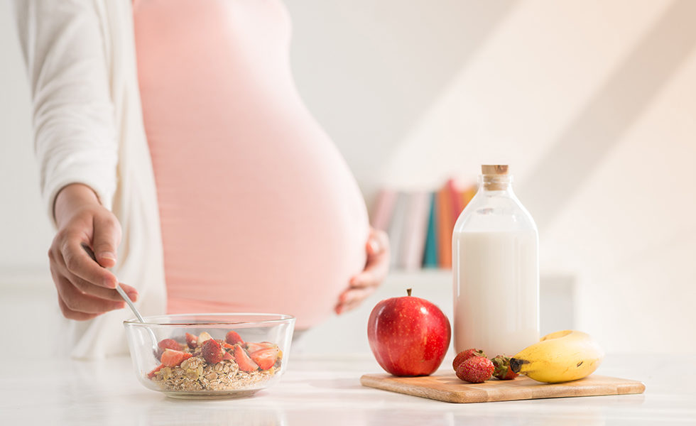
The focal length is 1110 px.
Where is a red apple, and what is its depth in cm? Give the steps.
Pixel: (408, 335)
Endpoints: (373, 309), (442, 361)
Apparent size = sqrt((442 - 373)**2 + (361 - 309)**2) = 86 px
Real size ~ 8.9 cm
Depth = focal length * real size / apparent size = 1110 * 8.9 / 86 = 114.9 cm
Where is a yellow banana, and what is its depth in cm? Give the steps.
Pixel: (559, 357)
Endpoints: (510, 366), (602, 351)
Apparent size = sqrt((602 - 510)**2 + (366 - 351)**2) = 93 px
Real size ~ 9.1 cm
Depth = focal length * real size / apparent size = 1110 * 9.1 / 93 = 108.6 cm
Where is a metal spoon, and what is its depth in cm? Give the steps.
Pixel: (128, 302)
Endpoints: (84, 244), (158, 351)
Apparent size = sqrt((158 - 84)**2 + (351 - 244)**2) = 130 px
Real size ~ 13.0 cm
Depth = focal length * real size / apparent size = 1110 * 13.0 / 130 = 111.0 cm
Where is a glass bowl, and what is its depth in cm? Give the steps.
Pixel: (213, 360)
Endpoints: (131, 356), (288, 350)
Apparent size = sqrt((288 - 131)**2 + (356 - 350)**2) = 157 px
Real size ~ 14.8 cm
Depth = focal length * real size / apparent size = 1110 * 14.8 / 157 = 104.6 cm
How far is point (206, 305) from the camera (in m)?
1.572
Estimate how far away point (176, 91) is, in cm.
163.4
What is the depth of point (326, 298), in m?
1.628
